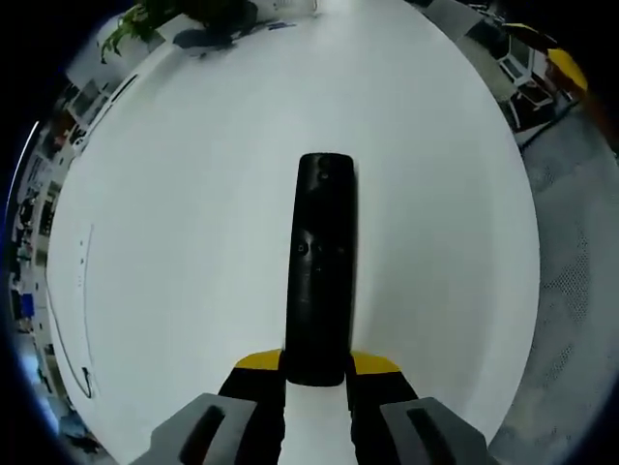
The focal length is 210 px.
camera depth of the round white table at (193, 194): 14.9 cm
required jaw opening for the black remote control: 4.1 cm
measured depth of the black remote control: 12.2 cm
